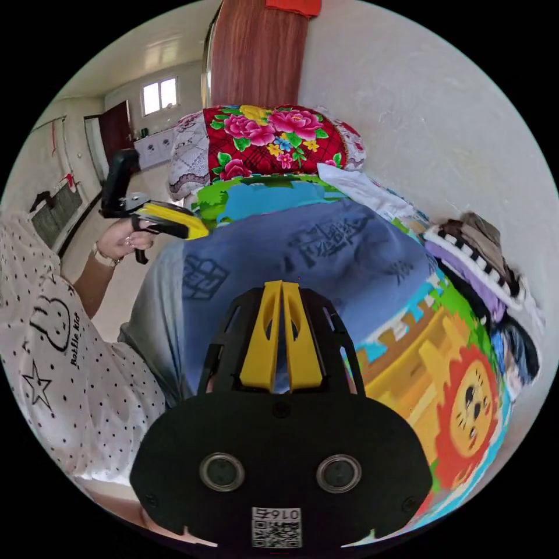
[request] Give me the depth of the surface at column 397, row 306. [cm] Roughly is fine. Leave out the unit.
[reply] 26
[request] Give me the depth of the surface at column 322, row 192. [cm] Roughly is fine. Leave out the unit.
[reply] 53
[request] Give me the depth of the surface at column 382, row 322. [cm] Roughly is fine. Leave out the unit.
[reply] 25
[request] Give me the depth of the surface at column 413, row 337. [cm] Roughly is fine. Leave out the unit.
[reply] 23
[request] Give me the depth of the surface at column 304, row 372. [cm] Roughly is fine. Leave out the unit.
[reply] 6
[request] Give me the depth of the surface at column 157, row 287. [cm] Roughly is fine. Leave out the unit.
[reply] 34
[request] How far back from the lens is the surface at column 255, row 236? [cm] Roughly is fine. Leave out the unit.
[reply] 33
